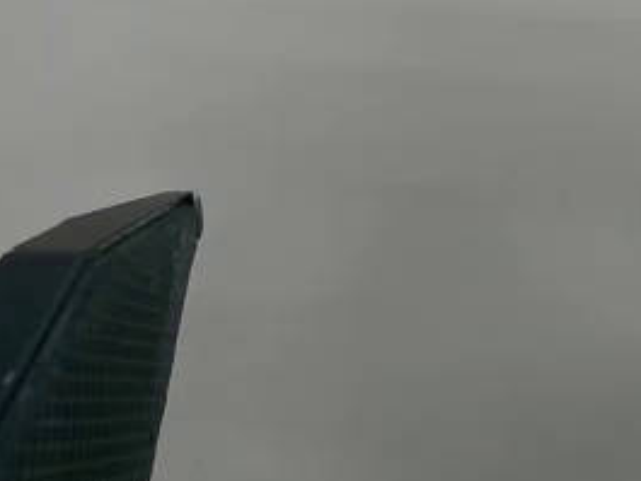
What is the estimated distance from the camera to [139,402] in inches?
3.40

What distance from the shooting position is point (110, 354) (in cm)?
7.9

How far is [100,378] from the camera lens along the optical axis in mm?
77

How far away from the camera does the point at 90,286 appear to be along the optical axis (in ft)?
0.25

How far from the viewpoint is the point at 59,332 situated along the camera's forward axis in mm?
71

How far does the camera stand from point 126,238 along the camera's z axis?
83 mm

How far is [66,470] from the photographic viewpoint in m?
0.07

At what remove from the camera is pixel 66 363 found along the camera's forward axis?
0.07 m
